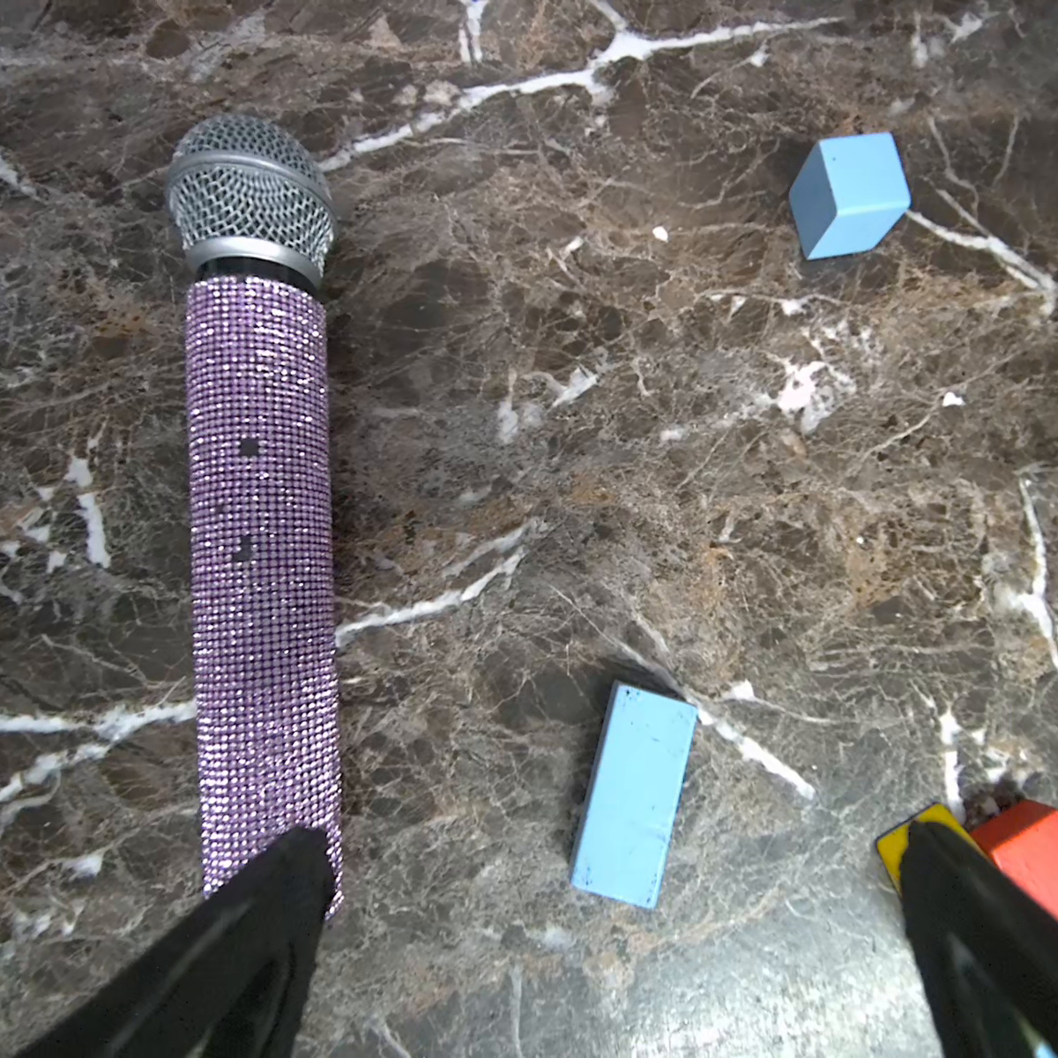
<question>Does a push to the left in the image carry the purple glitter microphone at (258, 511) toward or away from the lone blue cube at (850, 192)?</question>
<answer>away from</answer>
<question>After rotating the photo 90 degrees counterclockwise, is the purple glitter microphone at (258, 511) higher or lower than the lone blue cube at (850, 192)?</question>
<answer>lower</answer>
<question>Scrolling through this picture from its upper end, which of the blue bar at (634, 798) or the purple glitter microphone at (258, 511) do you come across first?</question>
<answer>the purple glitter microphone</answer>
